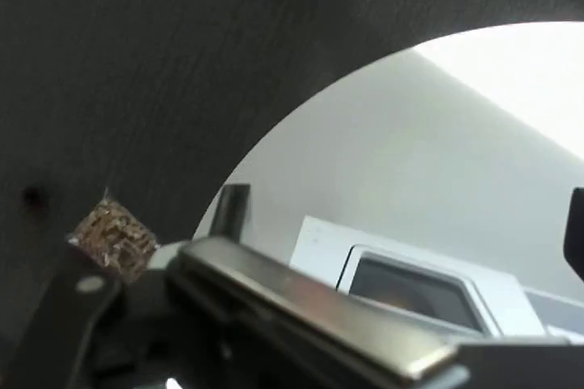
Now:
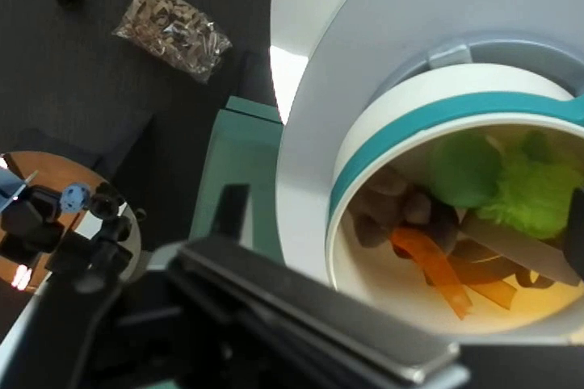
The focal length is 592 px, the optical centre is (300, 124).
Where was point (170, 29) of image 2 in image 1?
[118, 246]
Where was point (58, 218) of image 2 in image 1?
out of view
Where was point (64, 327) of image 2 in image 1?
on the gripper
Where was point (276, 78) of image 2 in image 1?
hidden
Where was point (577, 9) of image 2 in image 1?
out of view
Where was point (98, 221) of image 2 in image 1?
out of view
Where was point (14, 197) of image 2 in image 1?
out of view
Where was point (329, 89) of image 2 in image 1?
out of view
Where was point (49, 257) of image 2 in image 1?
out of view
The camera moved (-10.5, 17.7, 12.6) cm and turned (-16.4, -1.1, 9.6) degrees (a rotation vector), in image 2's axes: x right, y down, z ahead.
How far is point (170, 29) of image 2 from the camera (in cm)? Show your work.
In image 1: (118, 246)
Lens distortion: small
Without the rotation = (118, 246) rotated by (16.4, 1.1, -9.6) degrees = (143, 102)
Shift in y = 102 - 29 = 73 px
Pixels from centre = 102 - 124 = -22 px
Depth = (focal length * move down - pixels from centre * move ahead) / shift = (592 * 17.7 - (-22) * 12.6) / 73 = (10478.4 - (-277.2)) / 73 = 10755.6 / 73 = 147.3 cm
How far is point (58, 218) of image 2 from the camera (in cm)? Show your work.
In image 1: out of view, so can't triangulate
Depth ≈ 142.9 cm
